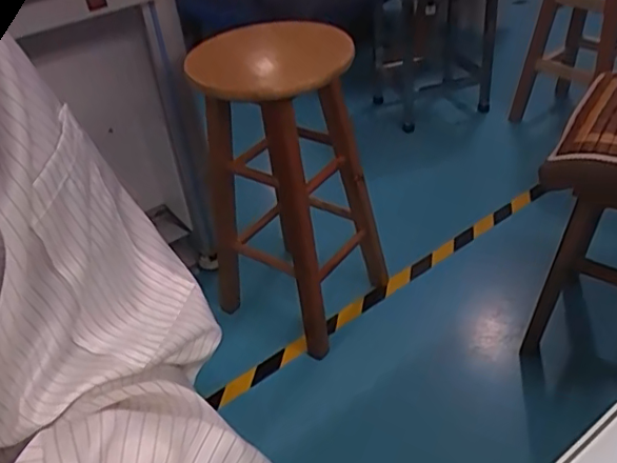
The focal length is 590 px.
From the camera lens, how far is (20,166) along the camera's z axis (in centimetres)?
22.0

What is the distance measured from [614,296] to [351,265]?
1.869ft

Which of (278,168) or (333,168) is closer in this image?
(278,168)

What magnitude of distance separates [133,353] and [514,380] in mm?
1257

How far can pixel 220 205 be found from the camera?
3.986 ft

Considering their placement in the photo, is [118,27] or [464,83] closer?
[118,27]

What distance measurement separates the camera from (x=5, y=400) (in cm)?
27.4

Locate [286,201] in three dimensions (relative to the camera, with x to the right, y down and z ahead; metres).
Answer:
(-0.041, -0.057, 1.117)

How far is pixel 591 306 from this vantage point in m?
1.224

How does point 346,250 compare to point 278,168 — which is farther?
point 346,250

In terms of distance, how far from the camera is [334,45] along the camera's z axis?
1.024m

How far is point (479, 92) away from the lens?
7.771 ft

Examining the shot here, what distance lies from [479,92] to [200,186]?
1524mm

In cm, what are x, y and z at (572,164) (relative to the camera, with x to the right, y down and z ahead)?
(44.4, -11.3, 99.8)

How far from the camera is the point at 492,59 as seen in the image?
7.090ft

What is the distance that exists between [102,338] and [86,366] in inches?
0.83

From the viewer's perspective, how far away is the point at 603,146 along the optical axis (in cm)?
102.5

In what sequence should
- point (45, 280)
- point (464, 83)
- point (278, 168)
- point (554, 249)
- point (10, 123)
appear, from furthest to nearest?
point (464, 83) → point (554, 249) → point (278, 168) → point (45, 280) → point (10, 123)

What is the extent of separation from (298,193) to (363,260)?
39.1 cm

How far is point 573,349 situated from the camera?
1.347 meters

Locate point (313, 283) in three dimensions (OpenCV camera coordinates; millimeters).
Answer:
(9, 102, 1161)

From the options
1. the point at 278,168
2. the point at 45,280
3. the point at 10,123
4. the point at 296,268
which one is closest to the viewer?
the point at 10,123

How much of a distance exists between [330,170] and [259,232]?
0.415 metres
